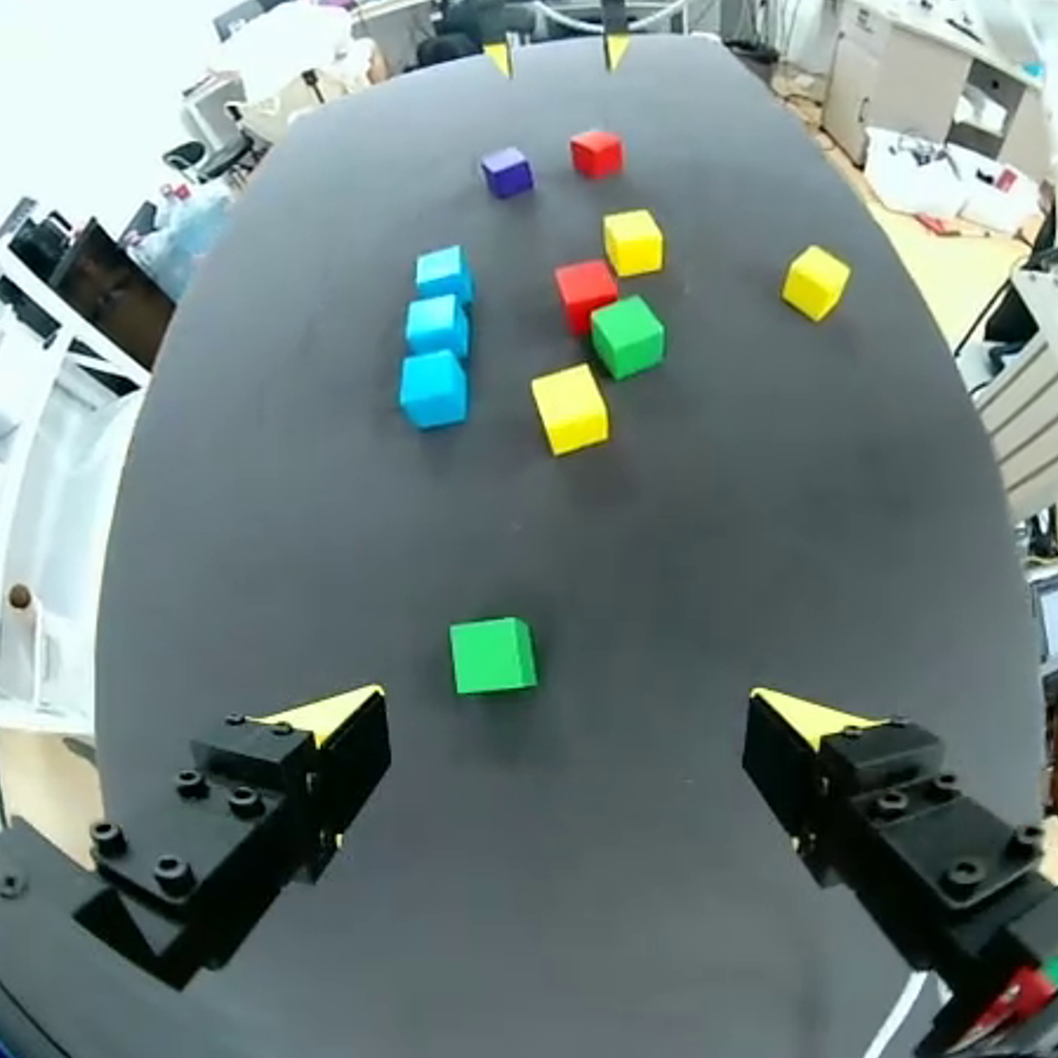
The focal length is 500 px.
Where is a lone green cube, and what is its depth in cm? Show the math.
Location: (496, 656)
Edges: (489, 621), (497, 691)
Apparent size = sqrt((497 - 489)**2 + (691 - 621)**2) = 70 px
Real size ~ 3.1 cm
Distance = focal length * real size / apparent size = 500 * 3.1 / 70 = 22.1 cm
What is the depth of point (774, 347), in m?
0.272
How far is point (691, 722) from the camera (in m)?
0.215
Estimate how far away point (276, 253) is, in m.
0.378
